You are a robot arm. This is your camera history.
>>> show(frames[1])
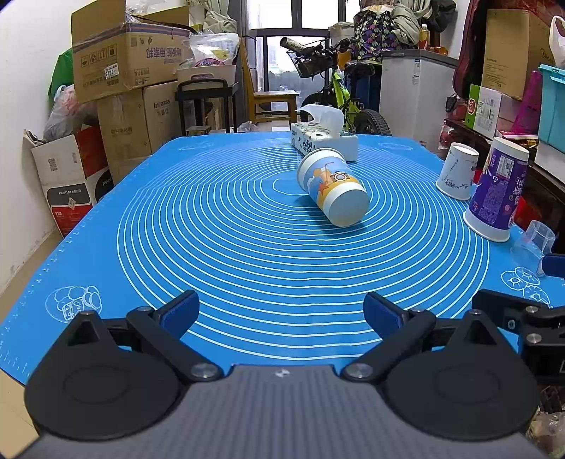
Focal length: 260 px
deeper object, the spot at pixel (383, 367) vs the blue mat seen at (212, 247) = blue mat seen at (212, 247)
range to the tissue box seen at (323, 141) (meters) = 0.42
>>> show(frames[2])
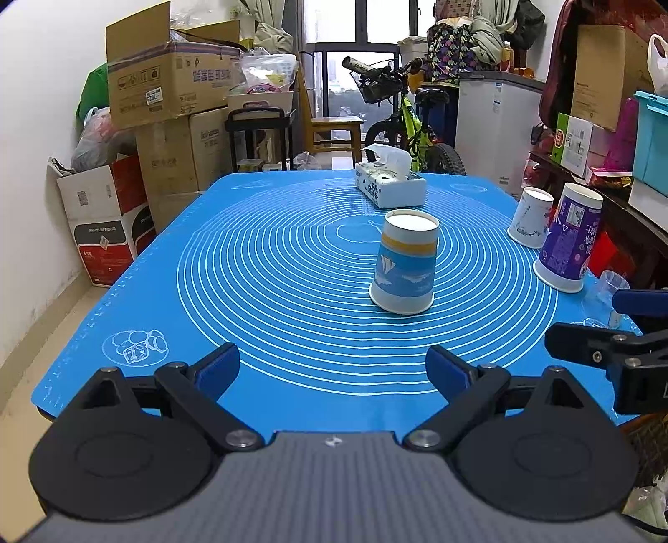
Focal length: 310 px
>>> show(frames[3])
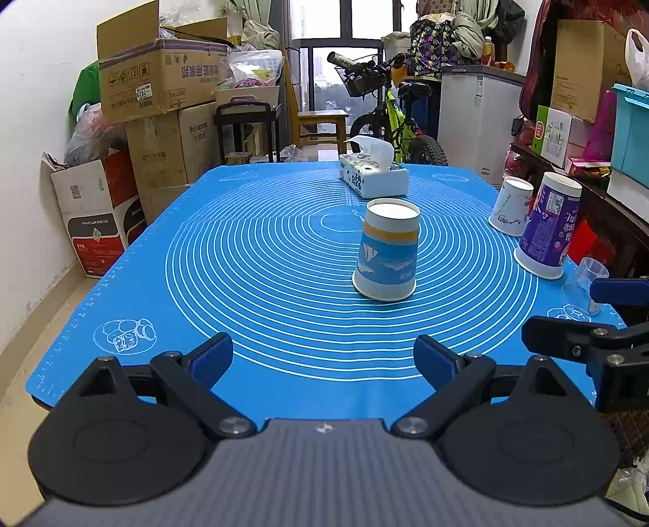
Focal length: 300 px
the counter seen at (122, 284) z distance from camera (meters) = 0.31
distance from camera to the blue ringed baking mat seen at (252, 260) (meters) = 0.35
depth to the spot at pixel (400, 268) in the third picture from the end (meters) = 0.23
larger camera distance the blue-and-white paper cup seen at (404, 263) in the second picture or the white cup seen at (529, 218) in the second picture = white cup
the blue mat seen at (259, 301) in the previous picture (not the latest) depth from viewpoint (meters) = 0.31
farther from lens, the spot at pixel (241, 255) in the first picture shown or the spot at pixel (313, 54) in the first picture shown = spot at pixel (313, 54) in the first picture shown
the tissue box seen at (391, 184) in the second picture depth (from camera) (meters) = 0.48
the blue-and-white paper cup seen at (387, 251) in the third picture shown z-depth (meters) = 0.26
